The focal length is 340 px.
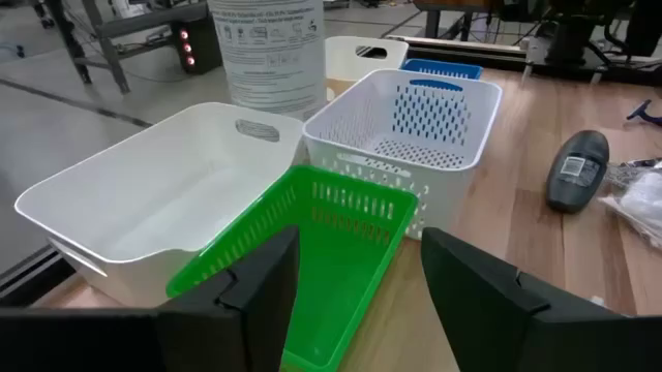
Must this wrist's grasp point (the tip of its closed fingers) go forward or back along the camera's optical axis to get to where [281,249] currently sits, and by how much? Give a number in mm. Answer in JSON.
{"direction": "back", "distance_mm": 24}

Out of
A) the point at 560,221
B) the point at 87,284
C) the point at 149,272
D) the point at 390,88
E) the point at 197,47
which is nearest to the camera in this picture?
the point at 149,272

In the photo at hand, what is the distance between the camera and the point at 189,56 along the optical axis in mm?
3483

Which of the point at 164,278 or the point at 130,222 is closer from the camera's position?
the point at 164,278

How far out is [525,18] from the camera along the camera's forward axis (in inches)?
19.55

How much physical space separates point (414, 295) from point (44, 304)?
0.956ft

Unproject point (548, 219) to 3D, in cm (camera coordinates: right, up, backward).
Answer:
(20.6, -2.9, -31.7)

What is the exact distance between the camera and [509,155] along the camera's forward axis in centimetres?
40.6

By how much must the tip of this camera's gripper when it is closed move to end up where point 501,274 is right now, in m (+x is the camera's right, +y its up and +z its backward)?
(0.026, 0.001, 0.037)

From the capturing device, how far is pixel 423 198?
0.261 meters

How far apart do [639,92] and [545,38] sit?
0.929 ft

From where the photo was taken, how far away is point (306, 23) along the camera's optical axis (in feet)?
1.002

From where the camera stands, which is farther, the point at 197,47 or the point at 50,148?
the point at 197,47

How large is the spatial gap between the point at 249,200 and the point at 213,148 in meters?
0.083

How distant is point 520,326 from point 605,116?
1.840 feet

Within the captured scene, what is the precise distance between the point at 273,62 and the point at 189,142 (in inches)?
5.04

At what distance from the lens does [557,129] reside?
1.470 ft

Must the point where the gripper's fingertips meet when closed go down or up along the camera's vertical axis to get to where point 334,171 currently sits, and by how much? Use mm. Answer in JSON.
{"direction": "up", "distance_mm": 35}

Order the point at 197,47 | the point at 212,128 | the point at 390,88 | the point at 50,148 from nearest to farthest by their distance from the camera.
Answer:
the point at 212,128 → the point at 390,88 → the point at 50,148 → the point at 197,47

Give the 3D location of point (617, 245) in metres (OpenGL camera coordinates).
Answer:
(0.247, -0.049, -0.288)

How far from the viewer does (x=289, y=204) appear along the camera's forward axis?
0.979 feet

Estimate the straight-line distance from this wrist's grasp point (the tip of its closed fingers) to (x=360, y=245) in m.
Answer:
0.190

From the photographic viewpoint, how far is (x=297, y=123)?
321mm

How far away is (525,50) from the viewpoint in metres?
0.724

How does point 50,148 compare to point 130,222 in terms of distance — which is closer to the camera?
point 130,222

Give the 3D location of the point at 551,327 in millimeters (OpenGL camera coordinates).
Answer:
(35, -22, -53)

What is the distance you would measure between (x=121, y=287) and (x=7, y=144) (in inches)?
119.41
